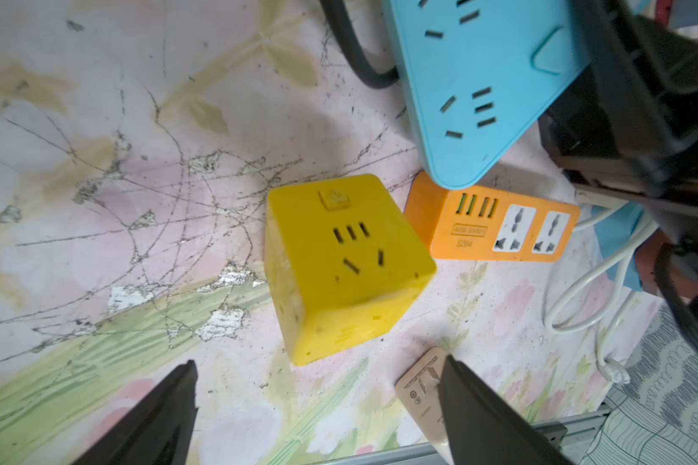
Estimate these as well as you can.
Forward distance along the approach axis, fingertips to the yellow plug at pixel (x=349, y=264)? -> 0.032 m
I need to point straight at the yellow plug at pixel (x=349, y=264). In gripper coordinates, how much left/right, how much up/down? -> right by 0.012 m, up by 0.021 m
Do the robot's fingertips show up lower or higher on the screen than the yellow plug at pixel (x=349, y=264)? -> lower
